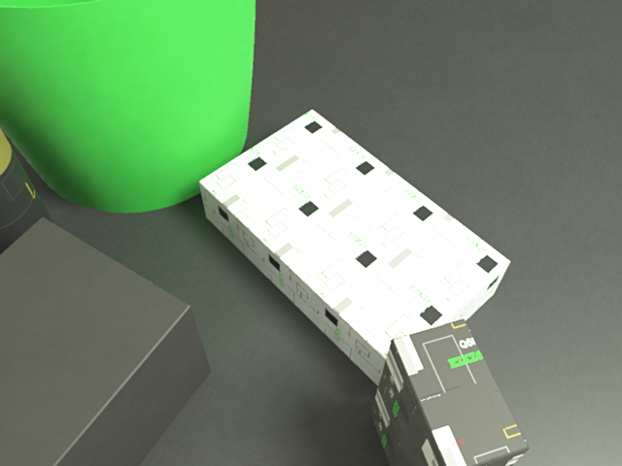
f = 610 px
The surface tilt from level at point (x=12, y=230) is 90°.
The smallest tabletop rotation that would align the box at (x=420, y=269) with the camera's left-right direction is 47°.
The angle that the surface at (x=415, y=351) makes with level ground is 0°.
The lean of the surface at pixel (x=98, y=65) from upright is 3°.
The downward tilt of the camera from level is 55°.
